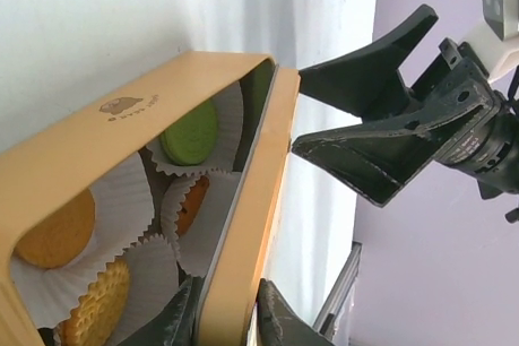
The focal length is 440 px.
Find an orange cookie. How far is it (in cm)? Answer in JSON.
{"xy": [54, 242], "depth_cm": 19.4}
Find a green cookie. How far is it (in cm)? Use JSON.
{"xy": [188, 140], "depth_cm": 26.3}
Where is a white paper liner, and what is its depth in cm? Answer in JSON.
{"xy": [228, 101], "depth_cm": 27.8}
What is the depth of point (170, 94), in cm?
20.6
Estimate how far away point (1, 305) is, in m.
0.141
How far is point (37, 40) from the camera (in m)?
0.168
